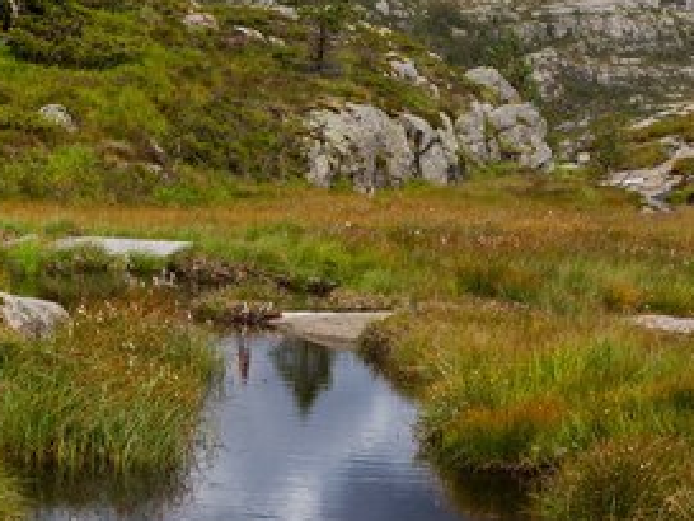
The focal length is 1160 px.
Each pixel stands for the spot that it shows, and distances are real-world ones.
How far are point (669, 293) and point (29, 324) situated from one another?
42.4 feet

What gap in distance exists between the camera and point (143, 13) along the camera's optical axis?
69514 millimetres

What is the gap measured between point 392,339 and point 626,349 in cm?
582

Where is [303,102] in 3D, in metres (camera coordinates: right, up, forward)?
(-2.31, 8.27, 62.12)

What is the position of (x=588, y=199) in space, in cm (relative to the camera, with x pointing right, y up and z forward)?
(1135, 283, 5548)

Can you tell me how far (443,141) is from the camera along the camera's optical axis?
6968 cm

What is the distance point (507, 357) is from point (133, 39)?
51.9 m

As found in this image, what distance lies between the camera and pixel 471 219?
36511mm

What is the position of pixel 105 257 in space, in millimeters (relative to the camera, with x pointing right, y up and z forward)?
(-5428, 51, 25988)

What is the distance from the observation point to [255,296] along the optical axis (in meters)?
24.0

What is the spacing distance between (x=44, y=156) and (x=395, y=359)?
30.4 m

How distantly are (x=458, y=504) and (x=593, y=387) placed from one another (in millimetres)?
2561

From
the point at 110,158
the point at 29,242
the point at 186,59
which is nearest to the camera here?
the point at 29,242

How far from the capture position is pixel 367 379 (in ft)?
58.0

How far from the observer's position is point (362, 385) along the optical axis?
17235 mm

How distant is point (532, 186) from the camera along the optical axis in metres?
59.3

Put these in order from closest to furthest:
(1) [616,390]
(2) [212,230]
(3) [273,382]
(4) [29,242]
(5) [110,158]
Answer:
(1) [616,390] → (3) [273,382] → (4) [29,242] → (2) [212,230] → (5) [110,158]

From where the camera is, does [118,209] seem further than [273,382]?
Yes

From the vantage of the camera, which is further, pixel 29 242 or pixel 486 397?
pixel 29 242

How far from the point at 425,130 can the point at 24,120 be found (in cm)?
2702

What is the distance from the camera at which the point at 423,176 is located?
65.6m

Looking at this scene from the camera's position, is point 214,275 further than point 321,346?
Yes

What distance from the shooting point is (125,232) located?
1221 inches
